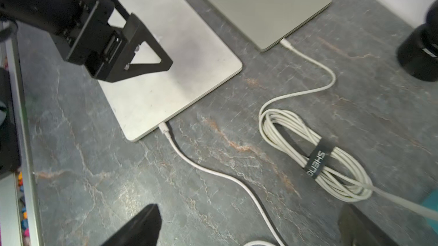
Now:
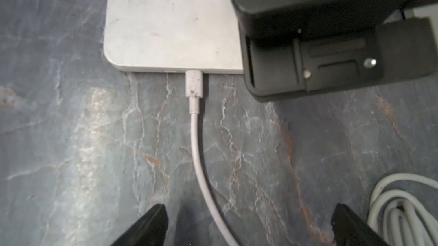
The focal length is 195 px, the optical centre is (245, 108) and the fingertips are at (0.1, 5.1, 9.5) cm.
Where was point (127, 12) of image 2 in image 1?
[127, 120]
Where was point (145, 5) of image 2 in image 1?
[132, 113]
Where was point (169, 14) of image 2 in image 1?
[141, 110]
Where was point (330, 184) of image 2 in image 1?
[239, 127]
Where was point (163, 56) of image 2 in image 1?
[146, 126]
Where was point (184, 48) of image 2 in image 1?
[153, 118]
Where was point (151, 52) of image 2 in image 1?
[142, 127]
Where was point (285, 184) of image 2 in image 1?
[219, 139]
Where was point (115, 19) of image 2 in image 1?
[124, 125]
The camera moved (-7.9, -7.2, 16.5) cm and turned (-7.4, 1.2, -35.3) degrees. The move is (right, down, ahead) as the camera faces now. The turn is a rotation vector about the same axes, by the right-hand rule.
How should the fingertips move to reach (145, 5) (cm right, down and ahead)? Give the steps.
In image 1: (132, 113)
Lens distortion: small, but non-square pixels can throw off triangulation
Depth by eye ≈ 12.5 cm
Right of the camera ≈ -6.5 cm
Down from the camera ≈ -6.2 cm
From the fingertips = (right, down, depth) − fingertips = (-6.5, -6.2, 12.5) − (0.1, 5.1, 9.5) = (-6.6, -11.3, 3.0) cm
Would the fingertips close on that exact spot? no
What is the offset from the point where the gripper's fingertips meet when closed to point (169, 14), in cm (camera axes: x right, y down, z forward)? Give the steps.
In image 1: (141, 110)
Lens distortion: small
With the camera's turn undone = (141, 110) rotated by (7.4, -1.2, 35.3) degrees = (159, 22)
Parallax in x = 159 − 169 = -10 px
Pixels from centre = 159 − 245 = -86 px
Depth = (focal length × move right − pixels from centre × move ahead) / parallax = (195 × (-7.9) − (-86) × 16.5) / (-10) = (-1540.5 − (-1419)) / (-10) = -121.5 / (-10) = 12.2 cm
Right of the camera ≈ -4.8 cm
Down from the camera ≈ -5.5 cm
From the fingertips = (right, down, depth) − fingertips = (-4.8, -5.5, 12.2) − (0.1, 5.1, 9.5) = (-4.9, -10.6, 2.7) cm
Would the fingertips close on that exact spot? no
